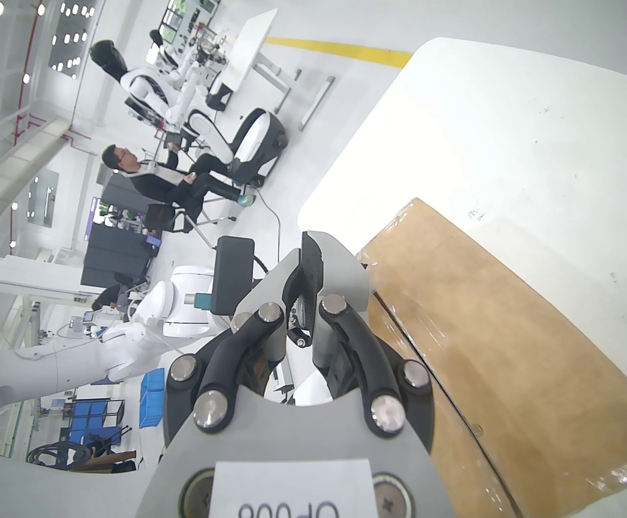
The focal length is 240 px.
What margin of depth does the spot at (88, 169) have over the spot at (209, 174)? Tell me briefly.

3.25 meters.

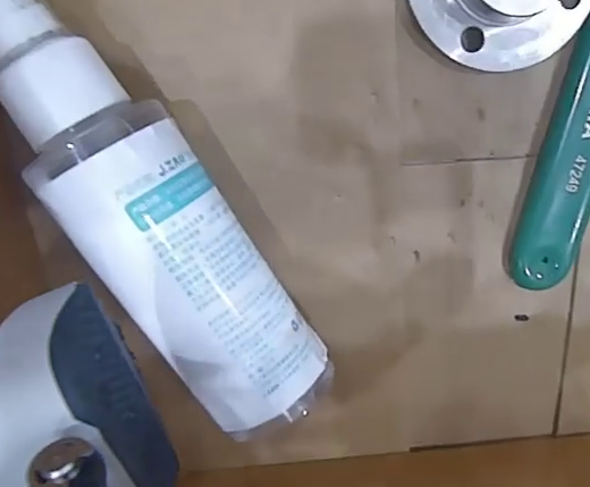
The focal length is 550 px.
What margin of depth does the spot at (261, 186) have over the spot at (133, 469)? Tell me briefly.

0.08 meters.

